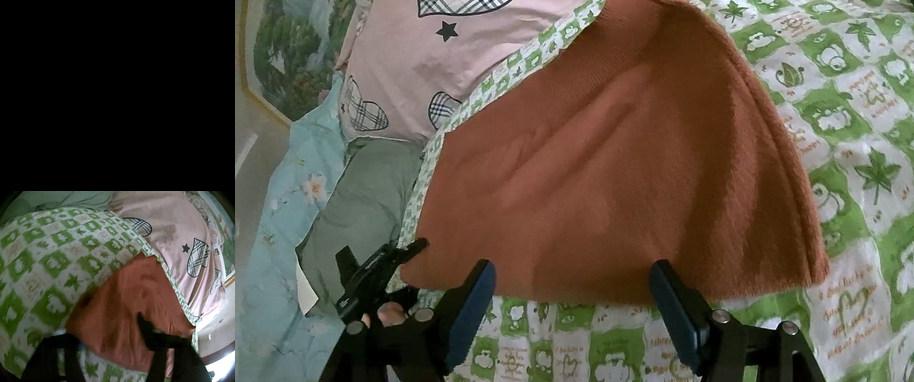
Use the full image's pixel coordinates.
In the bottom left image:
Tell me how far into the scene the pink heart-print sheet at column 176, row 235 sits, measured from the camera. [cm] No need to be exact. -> 26 cm.
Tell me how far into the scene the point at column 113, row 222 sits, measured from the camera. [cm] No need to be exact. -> 25 cm.
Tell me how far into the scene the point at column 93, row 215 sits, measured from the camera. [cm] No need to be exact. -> 20 cm.
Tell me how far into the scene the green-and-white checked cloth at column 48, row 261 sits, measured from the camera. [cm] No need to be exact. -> 10 cm.
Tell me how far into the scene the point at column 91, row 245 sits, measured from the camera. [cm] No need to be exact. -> 17 cm.
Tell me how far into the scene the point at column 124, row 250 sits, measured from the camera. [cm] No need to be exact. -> 22 cm.
